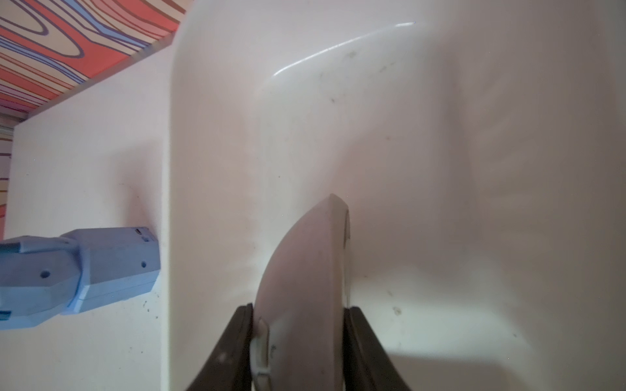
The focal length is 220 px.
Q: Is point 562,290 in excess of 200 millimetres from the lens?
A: no
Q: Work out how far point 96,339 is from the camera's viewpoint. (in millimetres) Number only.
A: 233
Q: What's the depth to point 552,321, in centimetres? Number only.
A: 10.3
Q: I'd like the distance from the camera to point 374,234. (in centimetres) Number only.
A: 13.6
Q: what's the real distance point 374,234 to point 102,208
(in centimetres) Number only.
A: 29.9
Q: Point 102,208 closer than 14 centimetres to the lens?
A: no
